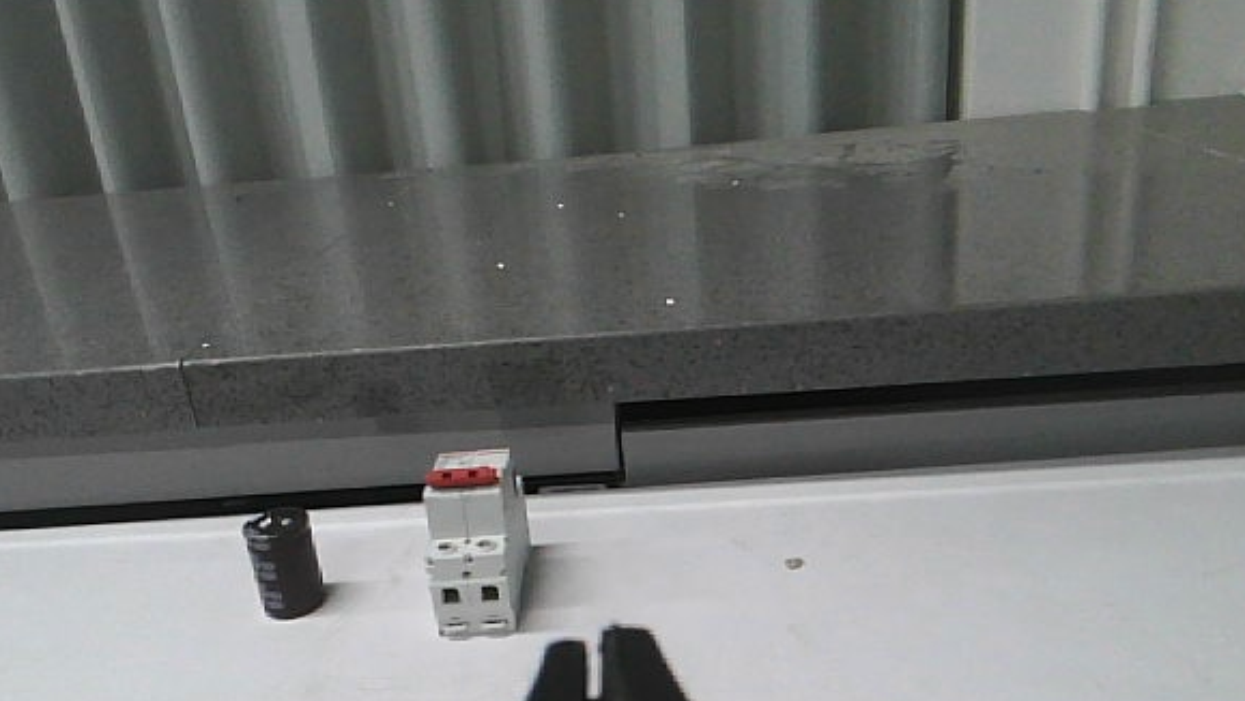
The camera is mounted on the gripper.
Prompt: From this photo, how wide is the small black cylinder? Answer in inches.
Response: 1.1

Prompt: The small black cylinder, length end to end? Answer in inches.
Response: 2.1

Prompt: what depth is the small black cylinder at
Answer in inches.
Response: 19.3

